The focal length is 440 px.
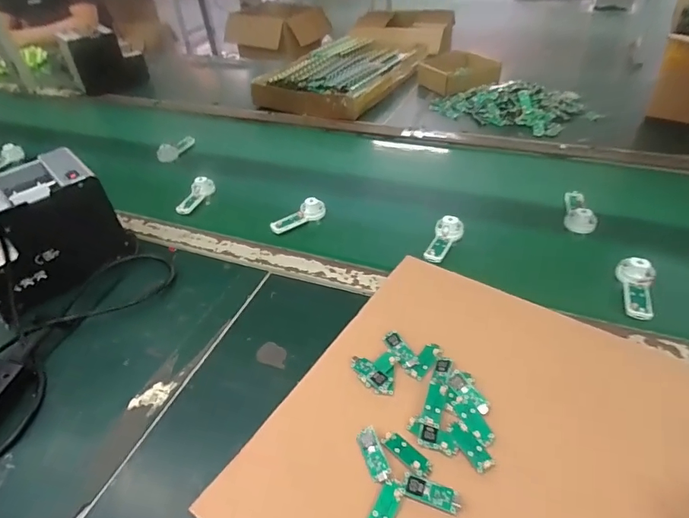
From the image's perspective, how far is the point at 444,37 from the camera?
2.590 meters

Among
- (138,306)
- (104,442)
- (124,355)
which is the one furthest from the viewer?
(138,306)

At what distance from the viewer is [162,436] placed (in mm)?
450

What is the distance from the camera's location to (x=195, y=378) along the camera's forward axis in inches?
19.72

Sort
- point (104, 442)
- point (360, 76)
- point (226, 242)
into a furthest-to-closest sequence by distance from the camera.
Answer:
point (360, 76) > point (226, 242) > point (104, 442)

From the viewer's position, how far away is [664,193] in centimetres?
88.0

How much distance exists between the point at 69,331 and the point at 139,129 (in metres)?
0.773

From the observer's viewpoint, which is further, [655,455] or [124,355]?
[124,355]

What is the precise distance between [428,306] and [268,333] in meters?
0.201

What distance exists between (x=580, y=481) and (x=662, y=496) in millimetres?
61

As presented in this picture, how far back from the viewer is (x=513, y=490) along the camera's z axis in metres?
0.407

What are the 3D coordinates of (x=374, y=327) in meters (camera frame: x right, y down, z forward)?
(0.036, 0.083, 0.530)

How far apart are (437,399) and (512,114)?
2.338 feet

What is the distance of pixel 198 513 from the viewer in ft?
1.273

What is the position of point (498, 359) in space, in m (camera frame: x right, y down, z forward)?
(0.168, 0.109, 0.479)

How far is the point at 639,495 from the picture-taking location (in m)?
0.375

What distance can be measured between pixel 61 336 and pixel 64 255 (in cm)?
11.8

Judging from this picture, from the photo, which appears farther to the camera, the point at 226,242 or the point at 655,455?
the point at 226,242

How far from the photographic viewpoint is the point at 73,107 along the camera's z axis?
1236 millimetres

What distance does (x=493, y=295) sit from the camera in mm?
534

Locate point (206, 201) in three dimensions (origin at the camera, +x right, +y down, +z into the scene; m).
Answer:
(-0.248, -0.103, 0.788)

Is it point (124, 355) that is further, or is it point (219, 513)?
point (124, 355)

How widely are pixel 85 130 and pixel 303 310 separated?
1.031 m
